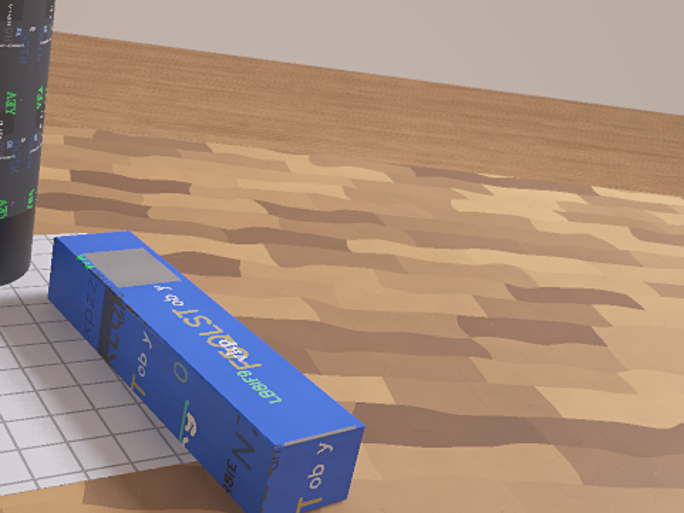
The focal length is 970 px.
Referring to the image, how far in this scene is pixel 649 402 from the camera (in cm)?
54.4

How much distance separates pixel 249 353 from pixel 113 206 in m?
0.267

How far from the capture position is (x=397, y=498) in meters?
0.410

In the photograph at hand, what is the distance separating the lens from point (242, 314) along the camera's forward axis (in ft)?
1.764

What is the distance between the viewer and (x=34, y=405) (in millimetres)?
411

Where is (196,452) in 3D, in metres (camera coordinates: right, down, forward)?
(-0.060, 0.081, 0.400)

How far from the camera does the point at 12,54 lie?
45.7 cm

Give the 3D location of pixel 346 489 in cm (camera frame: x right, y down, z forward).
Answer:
(0.2, 9.4, 39.6)

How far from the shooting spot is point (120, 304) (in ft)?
1.445

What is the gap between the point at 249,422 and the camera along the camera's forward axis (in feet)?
1.210

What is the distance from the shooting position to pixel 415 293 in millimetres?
618

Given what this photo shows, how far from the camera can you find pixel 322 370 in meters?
0.498

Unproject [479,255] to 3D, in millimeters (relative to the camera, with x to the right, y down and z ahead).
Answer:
(97, -1, 708)
